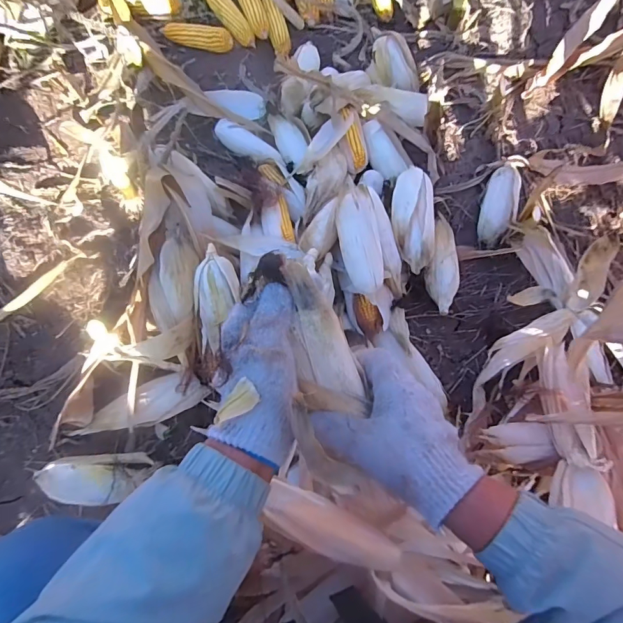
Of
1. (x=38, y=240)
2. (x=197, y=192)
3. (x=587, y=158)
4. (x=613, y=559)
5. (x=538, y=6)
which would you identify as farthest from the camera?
(x=538, y=6)

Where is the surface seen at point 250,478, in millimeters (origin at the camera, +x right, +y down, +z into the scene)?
(-44, 121, 290)

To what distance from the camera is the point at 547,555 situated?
280 mm

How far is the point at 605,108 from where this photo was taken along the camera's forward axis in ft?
2.888

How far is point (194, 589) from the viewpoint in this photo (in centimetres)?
25.8

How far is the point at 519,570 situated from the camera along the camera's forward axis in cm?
28.7

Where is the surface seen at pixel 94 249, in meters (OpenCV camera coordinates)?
(-0.437, -0.126, 0.809)

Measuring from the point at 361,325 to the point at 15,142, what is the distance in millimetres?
877

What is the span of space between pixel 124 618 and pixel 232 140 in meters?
0.867

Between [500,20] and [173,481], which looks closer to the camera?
[173,481]

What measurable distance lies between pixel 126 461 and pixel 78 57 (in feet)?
3.133

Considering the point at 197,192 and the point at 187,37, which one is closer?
the point at 197,192

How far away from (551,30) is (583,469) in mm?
1122

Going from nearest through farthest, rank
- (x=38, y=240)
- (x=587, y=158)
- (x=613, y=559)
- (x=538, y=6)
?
(x=613, y=559) → (x=38, y=240) → (x=587, y=158) → (x=538, y=6)

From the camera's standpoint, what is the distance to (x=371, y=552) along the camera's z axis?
1.598ft

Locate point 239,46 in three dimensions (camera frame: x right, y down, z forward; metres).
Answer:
(-0.182, -0.668, 1.009)

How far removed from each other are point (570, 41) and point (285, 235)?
88.1 cm

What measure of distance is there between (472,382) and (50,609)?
720mm

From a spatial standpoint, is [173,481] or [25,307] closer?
[173,481]

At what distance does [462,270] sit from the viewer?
845 mm

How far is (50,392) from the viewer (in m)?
0.762

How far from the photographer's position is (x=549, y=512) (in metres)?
0.299

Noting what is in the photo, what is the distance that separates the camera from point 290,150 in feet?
2.909
